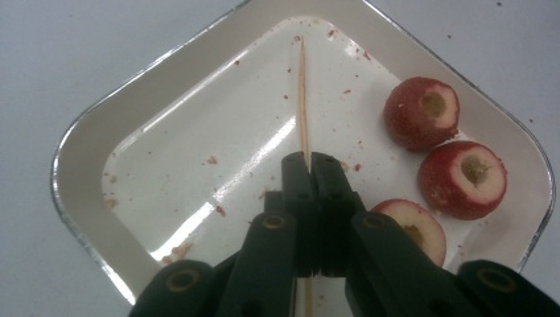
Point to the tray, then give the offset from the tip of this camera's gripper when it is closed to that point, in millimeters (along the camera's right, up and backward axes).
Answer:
(85, 140), offset (-80, 14, 10)

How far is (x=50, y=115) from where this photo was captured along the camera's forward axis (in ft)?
0.391

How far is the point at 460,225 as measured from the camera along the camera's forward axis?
12.2cm

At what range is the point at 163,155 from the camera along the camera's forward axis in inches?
4.58

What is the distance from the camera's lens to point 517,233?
0.369ft

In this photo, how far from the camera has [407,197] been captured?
0.402ft

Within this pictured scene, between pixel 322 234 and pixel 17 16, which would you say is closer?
pixel 322 234

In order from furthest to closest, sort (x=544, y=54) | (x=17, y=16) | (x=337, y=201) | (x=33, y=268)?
(x=544, y=54) → (x=17, y=16) → (x=33, y=268) → (x=337, y=201)

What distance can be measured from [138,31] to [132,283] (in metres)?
0.113

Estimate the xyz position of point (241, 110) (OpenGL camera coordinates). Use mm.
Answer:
(-17, 21, -126)

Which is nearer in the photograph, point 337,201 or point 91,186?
point 337,201

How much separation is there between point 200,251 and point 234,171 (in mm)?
33

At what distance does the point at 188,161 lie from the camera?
116 millimetres

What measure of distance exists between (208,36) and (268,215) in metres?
0.086

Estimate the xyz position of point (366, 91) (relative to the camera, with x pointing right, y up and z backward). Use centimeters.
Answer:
(4.1, 3.2, -13.7)

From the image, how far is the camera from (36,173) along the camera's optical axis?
0.111 metres

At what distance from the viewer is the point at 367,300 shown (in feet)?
0.201
